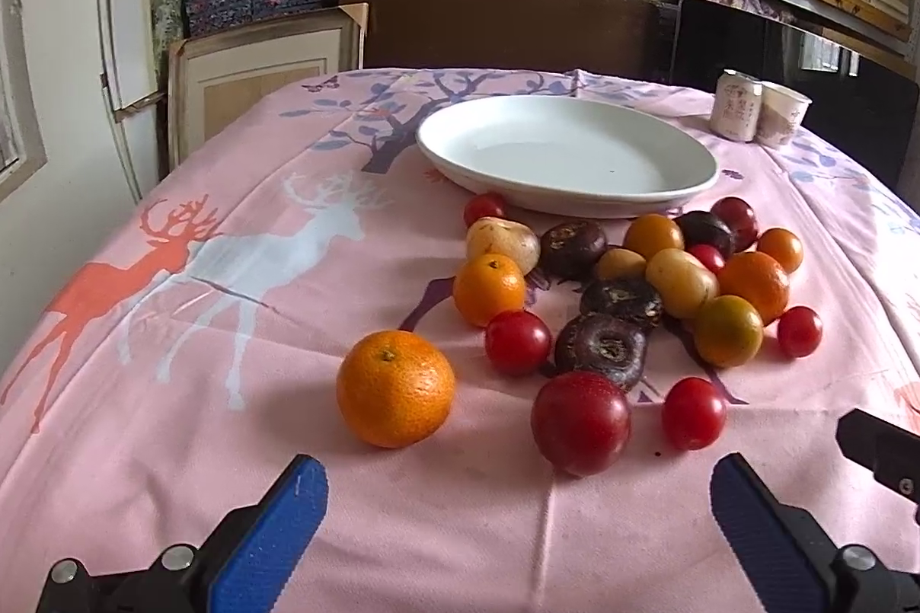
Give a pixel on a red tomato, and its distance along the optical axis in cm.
694,412, 18 cm
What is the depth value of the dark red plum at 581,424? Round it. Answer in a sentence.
The distance between the lens and the dark red plum at 581,424 is 16 cm.
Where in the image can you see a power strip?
I can't tell, because I don't see any power strip.
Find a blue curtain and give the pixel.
The camera can't see the blue curtain from here.
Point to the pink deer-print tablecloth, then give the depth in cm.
448,589, 14 cm
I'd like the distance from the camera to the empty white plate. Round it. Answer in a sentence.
In this image, the depth of the empty white plate is roughly 41 cm.
